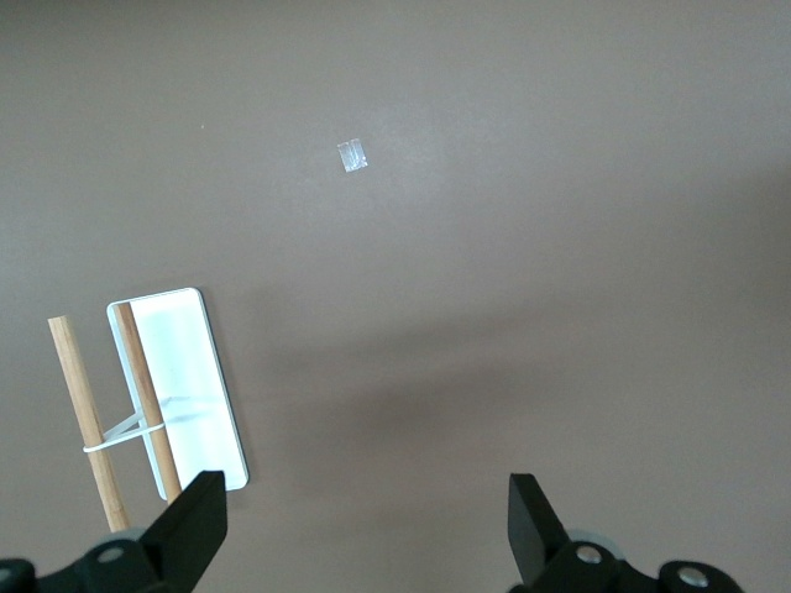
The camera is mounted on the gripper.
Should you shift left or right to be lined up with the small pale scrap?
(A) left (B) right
A
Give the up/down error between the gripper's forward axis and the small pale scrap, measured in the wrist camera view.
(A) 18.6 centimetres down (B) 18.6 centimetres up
B
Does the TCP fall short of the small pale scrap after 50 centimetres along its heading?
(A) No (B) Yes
A
